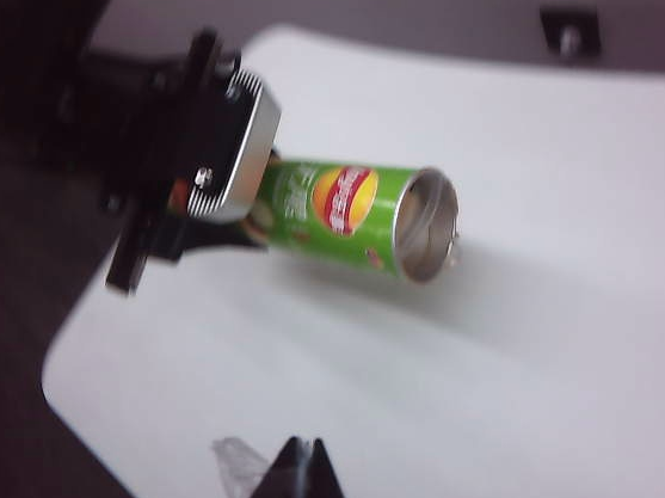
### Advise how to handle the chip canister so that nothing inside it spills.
Grip it gently around its sides and keep its open end tilted upward.

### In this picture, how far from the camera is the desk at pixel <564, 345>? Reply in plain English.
Roughly 13.2 inches from the viewpoint.

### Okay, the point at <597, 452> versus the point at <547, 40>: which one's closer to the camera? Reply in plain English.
The point at <597, 452> is nearer the lens.

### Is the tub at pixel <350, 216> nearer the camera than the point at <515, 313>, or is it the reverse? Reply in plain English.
The tub at pixel <350, 216> is in front.

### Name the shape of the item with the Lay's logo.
A cylinder

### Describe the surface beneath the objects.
It is a smooth, plain white tabletop with a rounded corner.

